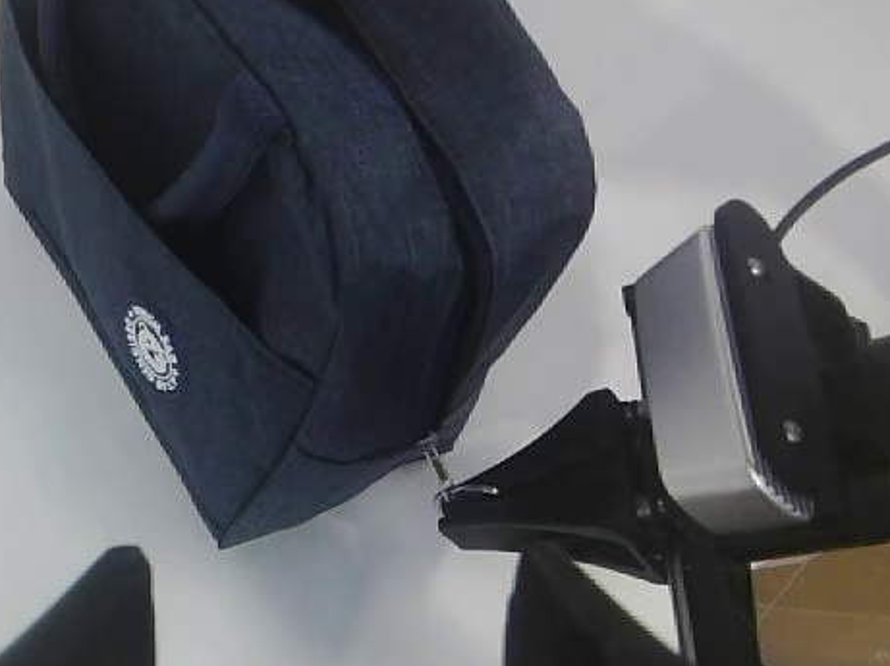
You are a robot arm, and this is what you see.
Q: Distance of the small round white logo from the gripper fingertips? (in inches)
A: 8.6 inches
Q: What is the remaining forward travel for the fingers to reach the bag near [288, 305]? (in inches)
A: 5.5 inches
Q: Which side of the fingers is the bag near [288, 305] on, and how far over? (in inches)
A: left by 0.4 inches
